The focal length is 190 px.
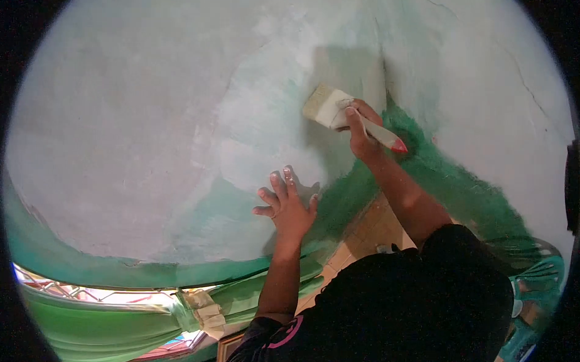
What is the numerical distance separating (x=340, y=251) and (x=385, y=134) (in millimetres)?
1324

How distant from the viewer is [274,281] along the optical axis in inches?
14.40

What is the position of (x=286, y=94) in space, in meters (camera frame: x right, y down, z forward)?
(-0.005, -0.140, 0.284)

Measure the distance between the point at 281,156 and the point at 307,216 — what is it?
141 mm

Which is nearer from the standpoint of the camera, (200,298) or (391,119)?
(200,298)

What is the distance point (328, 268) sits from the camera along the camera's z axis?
4.256 feet

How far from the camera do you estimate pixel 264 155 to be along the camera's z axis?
1.071 feet

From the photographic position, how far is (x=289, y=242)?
0.376 metres

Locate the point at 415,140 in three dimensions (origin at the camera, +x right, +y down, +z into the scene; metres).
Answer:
(0.547, -0.185, 0.683)

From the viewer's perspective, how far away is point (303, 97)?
1.026 ft

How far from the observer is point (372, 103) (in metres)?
0.535

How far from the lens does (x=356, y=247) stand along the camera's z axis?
132.3 centimetres

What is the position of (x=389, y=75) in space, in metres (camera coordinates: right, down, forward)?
(0.306, -0.331, 0.459)

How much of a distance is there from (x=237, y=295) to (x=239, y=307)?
0.049 m

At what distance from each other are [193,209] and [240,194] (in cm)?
9.6

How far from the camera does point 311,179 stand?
19.59 inches

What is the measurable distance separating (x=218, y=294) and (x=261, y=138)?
0.416 m

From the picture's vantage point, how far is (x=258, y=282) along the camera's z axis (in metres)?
0.511

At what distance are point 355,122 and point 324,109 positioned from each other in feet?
0.206
